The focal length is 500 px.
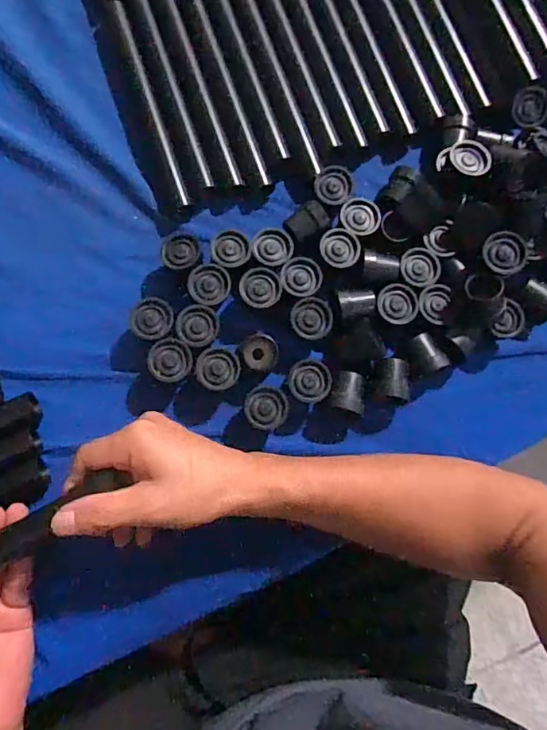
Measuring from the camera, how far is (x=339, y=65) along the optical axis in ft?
1.543

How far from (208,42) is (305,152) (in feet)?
0.476

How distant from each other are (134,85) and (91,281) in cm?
19.0

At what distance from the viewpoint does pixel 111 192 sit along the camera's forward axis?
0.445 meters

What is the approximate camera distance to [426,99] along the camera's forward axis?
472 mm

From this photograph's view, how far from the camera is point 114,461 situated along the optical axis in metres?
0.340

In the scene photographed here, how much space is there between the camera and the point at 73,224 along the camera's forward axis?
1.440 ft

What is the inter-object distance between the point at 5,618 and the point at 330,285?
13.80 inches

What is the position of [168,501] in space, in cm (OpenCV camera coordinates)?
(-7.1, 8.7, 33.6)

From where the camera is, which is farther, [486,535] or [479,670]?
[479,670]

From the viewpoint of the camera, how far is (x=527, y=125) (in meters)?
0.456

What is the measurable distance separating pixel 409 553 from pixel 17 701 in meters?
0.295

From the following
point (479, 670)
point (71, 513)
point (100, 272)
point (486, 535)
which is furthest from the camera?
point (479, 670)

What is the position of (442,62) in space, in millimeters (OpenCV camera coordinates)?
(162, -296, 477)

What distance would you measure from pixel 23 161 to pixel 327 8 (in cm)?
32.8

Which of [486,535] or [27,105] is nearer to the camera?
[486,535]

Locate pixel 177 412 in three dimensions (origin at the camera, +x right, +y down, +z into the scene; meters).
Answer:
(-0.083, 0.037, 0.428)

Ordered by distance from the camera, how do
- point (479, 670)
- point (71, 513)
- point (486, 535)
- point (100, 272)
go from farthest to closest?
point (479, 670) → point (100, 272) → point (486, 535) → point (71, 513)

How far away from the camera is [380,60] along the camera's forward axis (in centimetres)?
47.7

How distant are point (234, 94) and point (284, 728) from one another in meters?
0.519

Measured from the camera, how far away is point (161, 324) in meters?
0.408

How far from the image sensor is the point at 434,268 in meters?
0.440
